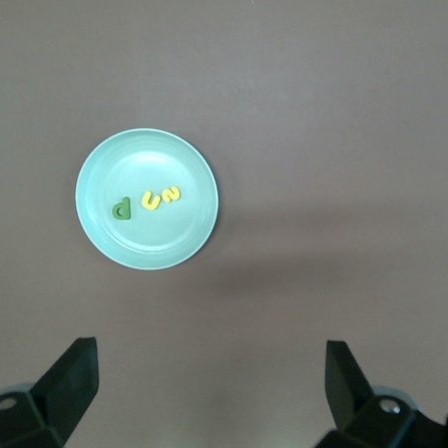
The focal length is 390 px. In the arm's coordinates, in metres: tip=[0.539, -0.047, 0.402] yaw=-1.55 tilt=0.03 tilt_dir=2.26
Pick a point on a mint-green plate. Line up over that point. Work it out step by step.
Mint-green plate: pixel (154, 233)
Going straight down, the gripper lands at: (237, 212)
Gap right in the picture ≈ -0.121 m
Gap up in the picture ≈ -0.028 m
Picture right, in the arm's axes = (cos(yaw), sin(yaw)) = (cos(-1.55), sin(-1.55)) = (0.021, -1.000)
Picture up, in the arm's axes = (-sin(yaw), cos(yaw)) = (1.000, 0.021)
Move = gap right · picture right + gap up · picture up = -0.121 · (0.021, -1.000) + (-0.028) · (1.000, 0.021) = (-0.031, 0.120) m
Goal = tip + move = (0.539, -0.047) + (-0.031, 0.120) = (0.508, 0.073) m
Distance to move = √((-0.031)² + 0.120²) = 0.124 m
Lined up before moving (within 0.02 m)? 0.124 ≥ 0.02, so no
